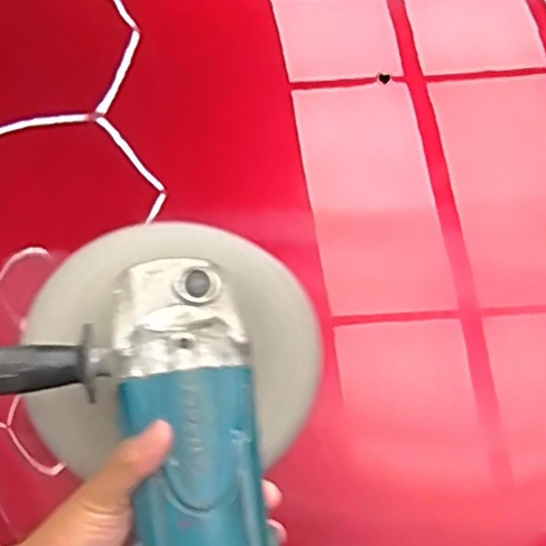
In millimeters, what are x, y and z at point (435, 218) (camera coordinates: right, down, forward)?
(141, -47, 612)

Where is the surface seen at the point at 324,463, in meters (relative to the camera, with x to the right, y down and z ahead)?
(0.039, 0.145, 0.519)

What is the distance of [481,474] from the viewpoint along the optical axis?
505 mm

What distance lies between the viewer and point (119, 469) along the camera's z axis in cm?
37.3

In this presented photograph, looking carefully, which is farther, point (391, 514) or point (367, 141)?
point (367, 141)

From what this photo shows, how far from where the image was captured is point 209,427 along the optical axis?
395mm

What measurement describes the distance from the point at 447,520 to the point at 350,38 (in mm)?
1869

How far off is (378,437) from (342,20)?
1.83 meters

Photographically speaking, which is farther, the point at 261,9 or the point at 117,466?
the point at 261,9

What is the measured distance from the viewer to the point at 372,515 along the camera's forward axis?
0.51m

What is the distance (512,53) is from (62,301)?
2.00 metres

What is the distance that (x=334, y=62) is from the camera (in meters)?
2.18

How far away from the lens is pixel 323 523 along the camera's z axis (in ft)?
1.67

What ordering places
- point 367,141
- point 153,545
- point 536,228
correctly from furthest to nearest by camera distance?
point 367,141 → point 536,228 → point 153,545

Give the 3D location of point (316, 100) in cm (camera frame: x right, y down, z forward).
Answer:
(13.3, -53.4, 217.0)

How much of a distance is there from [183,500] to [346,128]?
1883mm

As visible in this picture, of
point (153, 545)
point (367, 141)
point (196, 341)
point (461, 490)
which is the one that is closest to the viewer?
point (153, 545)

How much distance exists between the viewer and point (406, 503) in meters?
0.51

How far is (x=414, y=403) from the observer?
53.1cm

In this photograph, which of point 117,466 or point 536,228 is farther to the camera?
point 536,228

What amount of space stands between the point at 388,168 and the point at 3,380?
6.004ft

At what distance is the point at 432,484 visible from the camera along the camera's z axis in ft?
1.67

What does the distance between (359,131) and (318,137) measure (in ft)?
0.41
